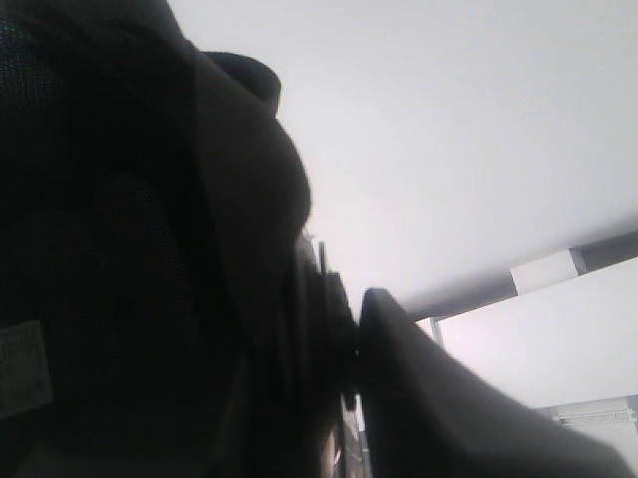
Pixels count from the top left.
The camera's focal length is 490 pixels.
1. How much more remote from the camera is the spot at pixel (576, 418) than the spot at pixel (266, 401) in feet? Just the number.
7.4
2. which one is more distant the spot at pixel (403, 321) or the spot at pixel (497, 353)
spot at pixel (497, 353)
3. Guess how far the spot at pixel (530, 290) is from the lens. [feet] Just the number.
8.4
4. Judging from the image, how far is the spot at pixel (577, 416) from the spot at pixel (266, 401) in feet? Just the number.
9.0
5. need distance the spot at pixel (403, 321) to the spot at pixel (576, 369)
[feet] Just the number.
8.5
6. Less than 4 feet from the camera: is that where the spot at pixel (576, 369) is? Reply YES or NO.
NO
